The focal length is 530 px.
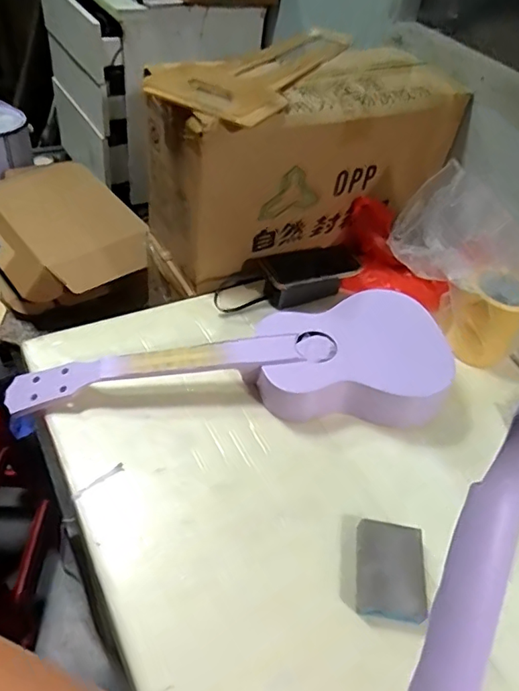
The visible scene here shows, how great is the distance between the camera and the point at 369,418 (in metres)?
0.73

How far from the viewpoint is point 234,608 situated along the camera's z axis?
55.6 centimetres

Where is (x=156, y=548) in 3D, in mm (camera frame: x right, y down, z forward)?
(-114, 224, 591)

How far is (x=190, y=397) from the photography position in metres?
0.73

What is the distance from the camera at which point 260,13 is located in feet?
4.22

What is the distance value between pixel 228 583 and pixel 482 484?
1.358ft

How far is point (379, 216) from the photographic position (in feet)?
3.27

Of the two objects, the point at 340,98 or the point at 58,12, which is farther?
the point at 58,12

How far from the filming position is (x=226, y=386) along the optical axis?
0.74 meters

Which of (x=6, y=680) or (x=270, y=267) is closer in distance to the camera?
(x=6, y=680)

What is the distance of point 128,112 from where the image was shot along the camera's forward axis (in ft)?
4.36

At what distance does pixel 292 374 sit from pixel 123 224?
658mm

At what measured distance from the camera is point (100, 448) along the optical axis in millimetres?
669

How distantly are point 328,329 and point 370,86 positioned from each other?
0.41 m

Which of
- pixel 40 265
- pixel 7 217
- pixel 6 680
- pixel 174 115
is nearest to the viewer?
pixel 6 680

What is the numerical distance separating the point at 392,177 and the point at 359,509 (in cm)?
59.6

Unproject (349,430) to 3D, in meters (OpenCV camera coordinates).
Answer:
(0.121, 0.116, 0.725)

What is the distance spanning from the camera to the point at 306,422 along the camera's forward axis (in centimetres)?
72.8

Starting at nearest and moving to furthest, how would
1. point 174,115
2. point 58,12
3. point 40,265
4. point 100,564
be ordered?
1. point 100,564
2. point 174,115
3. point 40,265
4. point 58,12

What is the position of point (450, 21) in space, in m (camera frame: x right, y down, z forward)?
(0.375, -0.638, 1.050)

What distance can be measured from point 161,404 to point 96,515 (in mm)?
170

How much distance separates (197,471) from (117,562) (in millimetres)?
136

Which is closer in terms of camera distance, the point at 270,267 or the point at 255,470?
the point at 255,470
